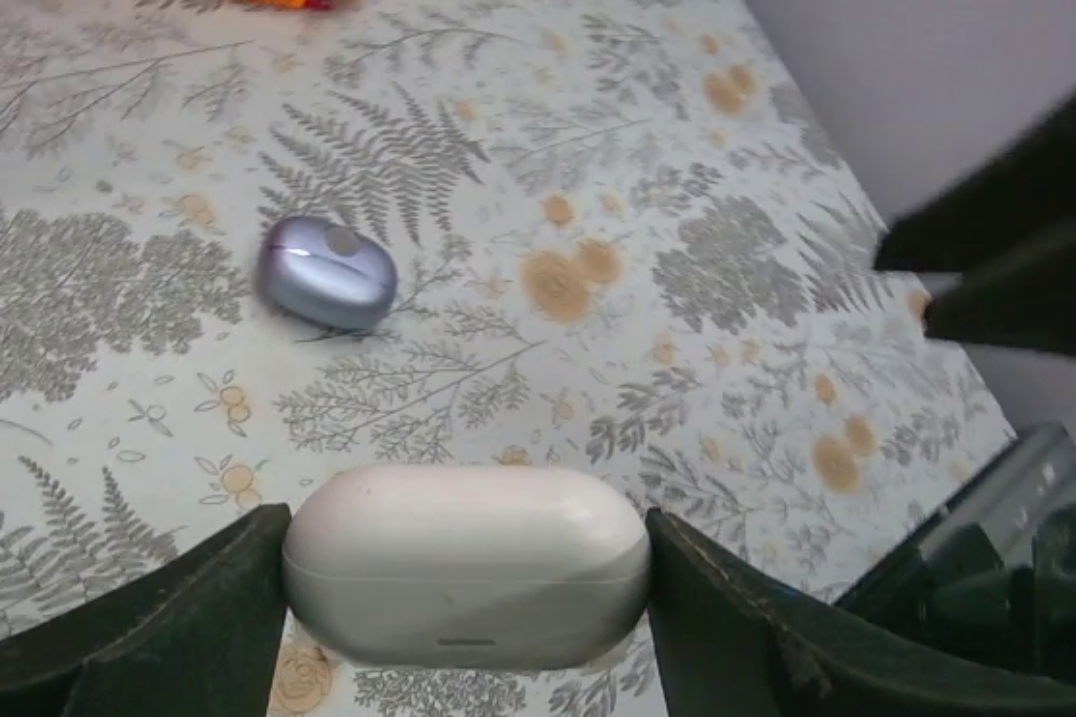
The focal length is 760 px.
narrower than 1 cm, the charging case? -> No
how long the charging case in real life
(Unit: centimetres) Roughly is fine. -> 6 cm
Depth of the charging case from the viewer in centimetres? Roughly is fine. -> 13 cm
